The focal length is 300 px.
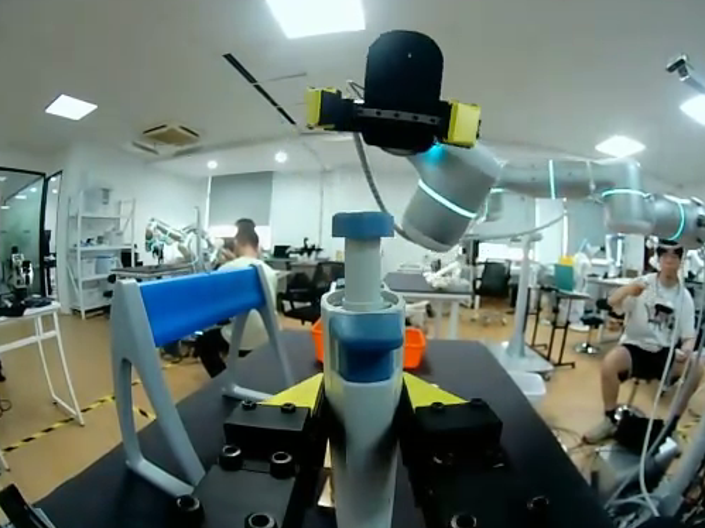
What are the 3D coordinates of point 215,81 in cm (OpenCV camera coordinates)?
(-133.3, -176.2, 228.2)

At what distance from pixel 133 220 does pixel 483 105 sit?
5.339 metres

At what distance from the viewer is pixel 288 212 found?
19.132 feet

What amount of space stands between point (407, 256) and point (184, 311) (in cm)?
530.3

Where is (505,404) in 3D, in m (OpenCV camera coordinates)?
(0.310, 0.289, 0.509)

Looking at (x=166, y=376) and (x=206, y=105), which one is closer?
(x=166, y=376)

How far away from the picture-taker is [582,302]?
3.371 metres

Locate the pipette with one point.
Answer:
(363,456)

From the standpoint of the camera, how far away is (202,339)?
1.857 meters

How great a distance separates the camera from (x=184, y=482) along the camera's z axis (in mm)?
272

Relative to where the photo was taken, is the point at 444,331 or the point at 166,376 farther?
the point at 444,331

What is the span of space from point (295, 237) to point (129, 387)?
5.674 meters

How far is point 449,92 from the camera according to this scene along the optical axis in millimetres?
2589

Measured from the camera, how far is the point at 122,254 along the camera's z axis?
3.895 meters

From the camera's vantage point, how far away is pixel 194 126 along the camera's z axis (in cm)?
333.2

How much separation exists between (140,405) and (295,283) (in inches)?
108.57

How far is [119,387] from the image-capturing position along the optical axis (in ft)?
0.775

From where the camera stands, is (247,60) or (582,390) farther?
(247,60)
